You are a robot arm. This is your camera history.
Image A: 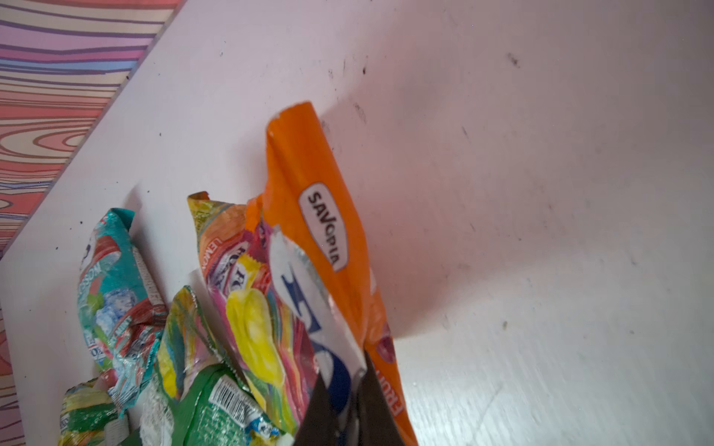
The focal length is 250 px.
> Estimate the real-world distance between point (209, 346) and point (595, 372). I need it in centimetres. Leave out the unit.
21.9
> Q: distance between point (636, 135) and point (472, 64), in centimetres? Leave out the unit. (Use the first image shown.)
6.7
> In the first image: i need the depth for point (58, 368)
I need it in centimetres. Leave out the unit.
38.7
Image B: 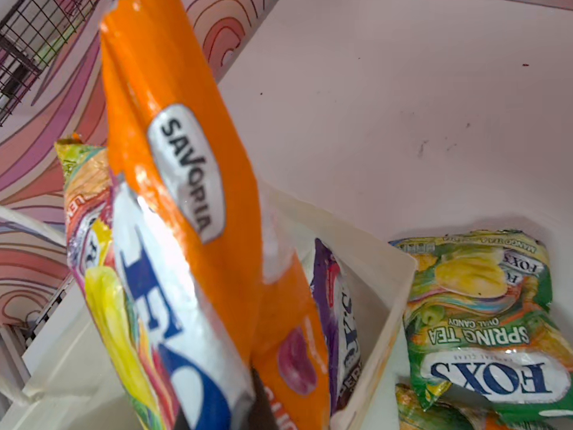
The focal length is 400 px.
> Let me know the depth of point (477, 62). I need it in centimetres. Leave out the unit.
48.3
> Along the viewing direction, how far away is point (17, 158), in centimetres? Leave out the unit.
46.1
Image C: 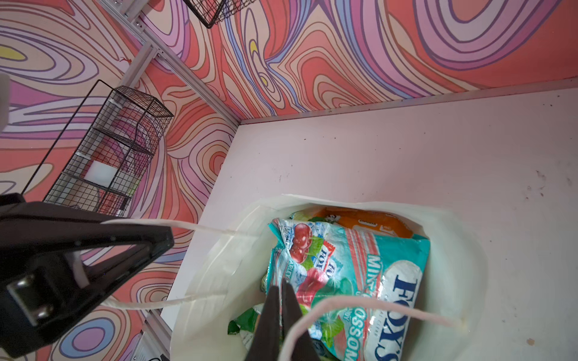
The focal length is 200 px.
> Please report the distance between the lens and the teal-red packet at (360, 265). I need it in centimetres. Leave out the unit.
17.8
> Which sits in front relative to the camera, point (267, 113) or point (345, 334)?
point (345, 334)
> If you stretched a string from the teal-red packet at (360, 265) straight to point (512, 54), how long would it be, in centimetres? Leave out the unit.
48.1
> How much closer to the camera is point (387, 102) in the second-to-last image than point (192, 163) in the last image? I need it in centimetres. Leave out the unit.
28.7
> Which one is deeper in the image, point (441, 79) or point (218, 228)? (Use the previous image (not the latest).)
point (441, 79)
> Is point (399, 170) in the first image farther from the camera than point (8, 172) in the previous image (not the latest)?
No
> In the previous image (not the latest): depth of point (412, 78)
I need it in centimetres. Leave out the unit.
50.0
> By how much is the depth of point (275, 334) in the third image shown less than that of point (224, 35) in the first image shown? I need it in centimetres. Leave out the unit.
12.6
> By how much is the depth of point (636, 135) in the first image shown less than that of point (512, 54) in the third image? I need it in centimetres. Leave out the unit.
26.7
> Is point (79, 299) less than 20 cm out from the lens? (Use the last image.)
Yes
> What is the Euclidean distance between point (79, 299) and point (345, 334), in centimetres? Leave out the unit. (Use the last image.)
19.7
